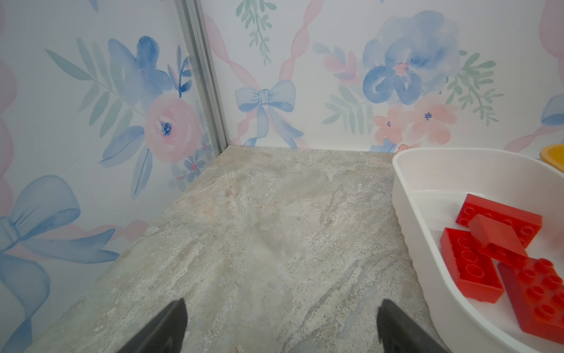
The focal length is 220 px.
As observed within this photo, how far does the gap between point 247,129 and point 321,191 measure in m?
0.278

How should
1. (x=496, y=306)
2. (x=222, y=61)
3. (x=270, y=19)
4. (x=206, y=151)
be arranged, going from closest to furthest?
(x=496, y=306) < (x=270, y=19) < (x=222, y=61) < (x=206, y=151)

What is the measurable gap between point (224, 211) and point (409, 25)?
1.362ft

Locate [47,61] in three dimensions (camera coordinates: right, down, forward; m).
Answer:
(-0.262, -0.120, 0.248)

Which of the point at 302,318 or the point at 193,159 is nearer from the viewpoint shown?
the point at 302,318

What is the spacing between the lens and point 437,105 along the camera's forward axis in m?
0.413

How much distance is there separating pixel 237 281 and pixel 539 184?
1.169 ft

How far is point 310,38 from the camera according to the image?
41.9cm

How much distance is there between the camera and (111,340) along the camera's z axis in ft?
0.641

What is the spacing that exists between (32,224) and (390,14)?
56.2cm

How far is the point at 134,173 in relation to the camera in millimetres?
358

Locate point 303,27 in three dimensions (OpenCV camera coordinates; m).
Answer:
(0.039, -0.256, 0.415)

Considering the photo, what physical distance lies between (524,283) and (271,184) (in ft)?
1.017

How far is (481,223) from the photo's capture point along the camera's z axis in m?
0.216

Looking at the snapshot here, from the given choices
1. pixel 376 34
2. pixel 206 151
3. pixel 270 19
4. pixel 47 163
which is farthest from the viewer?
pixel 206 151

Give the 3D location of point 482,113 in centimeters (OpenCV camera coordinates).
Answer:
(36.2, -10.6, 40.0)

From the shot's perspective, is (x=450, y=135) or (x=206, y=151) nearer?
(x=450, y=135)

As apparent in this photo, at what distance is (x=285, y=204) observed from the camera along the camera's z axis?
33.4 cm

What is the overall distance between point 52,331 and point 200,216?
18.1 centimetres

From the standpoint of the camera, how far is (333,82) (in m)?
0.443

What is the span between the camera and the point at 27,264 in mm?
235

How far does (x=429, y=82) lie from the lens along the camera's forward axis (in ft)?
1.315
